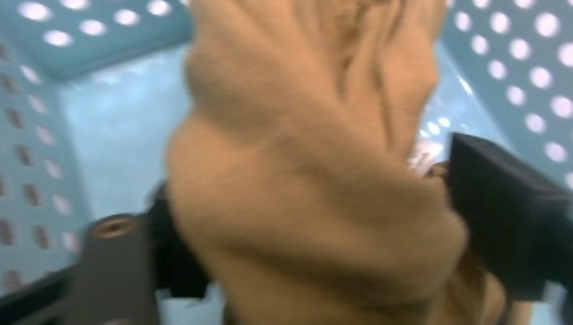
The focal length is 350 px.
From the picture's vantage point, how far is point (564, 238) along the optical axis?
0.068m

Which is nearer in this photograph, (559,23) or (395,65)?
(395,65)

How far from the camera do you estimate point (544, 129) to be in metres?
0.150

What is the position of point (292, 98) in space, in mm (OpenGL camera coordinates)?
(1, 13, -70)

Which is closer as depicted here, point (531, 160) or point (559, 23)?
point (559, 23)

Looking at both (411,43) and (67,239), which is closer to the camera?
(411,43)

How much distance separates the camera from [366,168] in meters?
0.071

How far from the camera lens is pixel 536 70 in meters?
0.144

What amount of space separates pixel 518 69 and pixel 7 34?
220 millimetres

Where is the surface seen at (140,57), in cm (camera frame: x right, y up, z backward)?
(-7.5, 5.4, -18.4)

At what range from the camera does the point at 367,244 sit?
0.074 m

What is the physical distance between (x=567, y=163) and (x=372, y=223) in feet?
0.420

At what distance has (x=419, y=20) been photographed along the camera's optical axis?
9.7cm

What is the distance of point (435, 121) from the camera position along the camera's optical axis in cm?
17.6

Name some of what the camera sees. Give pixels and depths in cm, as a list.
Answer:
- cloth (318, 169): 7.1 cm

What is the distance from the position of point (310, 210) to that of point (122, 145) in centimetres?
13.2

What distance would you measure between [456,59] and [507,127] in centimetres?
4.5

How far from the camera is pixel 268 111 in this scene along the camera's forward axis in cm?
7.1
